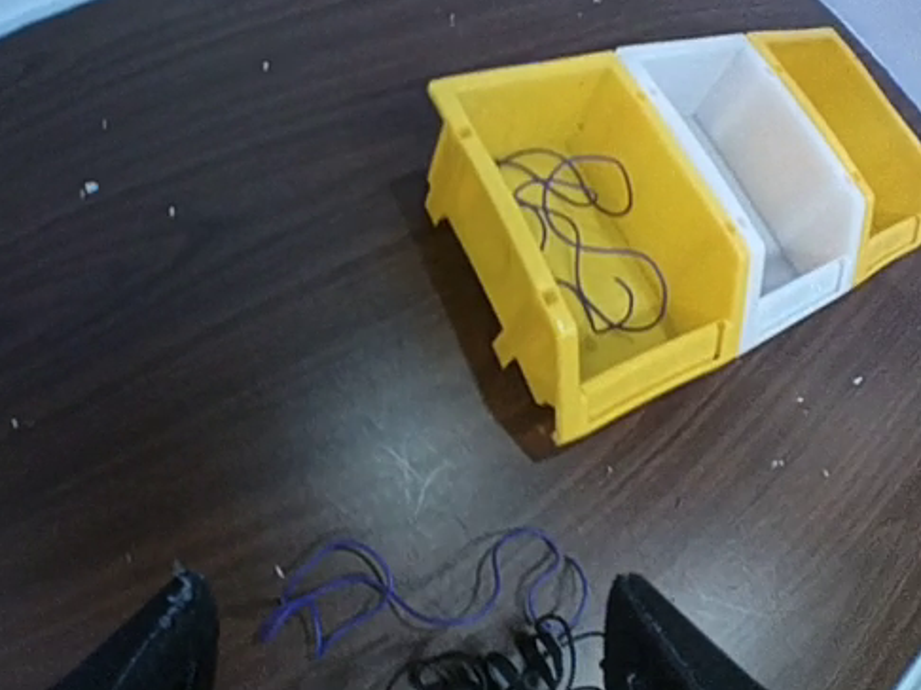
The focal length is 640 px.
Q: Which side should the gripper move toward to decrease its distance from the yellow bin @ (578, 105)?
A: right
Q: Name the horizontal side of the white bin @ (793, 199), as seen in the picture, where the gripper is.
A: left
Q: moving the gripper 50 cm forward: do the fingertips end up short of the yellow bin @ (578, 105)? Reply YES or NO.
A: NO
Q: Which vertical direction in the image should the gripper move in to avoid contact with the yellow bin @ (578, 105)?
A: down
